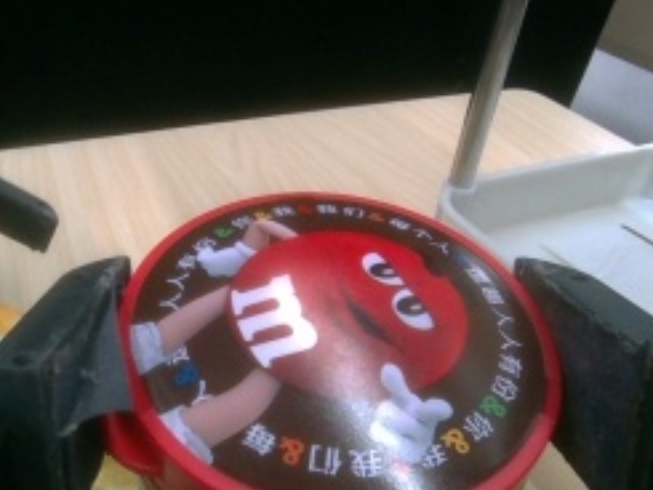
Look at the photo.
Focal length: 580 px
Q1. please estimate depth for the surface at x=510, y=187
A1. It's 31.6 centimetres away.

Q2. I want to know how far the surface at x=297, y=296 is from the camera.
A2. It's 8.4 centimetres away.

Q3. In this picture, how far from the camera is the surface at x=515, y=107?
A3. 58.4 centimetres, roughly.

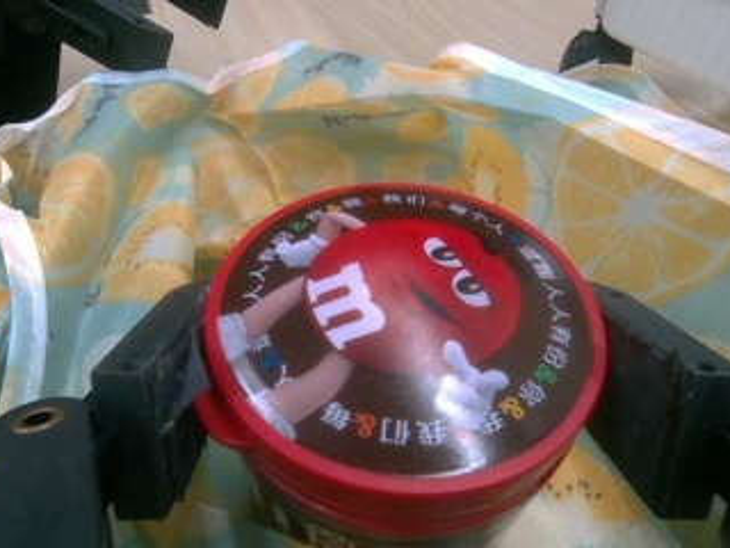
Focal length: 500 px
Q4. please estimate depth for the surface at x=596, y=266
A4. It's 12.9 centimetres away.

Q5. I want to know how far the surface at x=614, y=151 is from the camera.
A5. It's 11.5 centimetres away.

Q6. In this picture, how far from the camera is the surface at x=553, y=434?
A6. 6.6 centimetres, roughly.

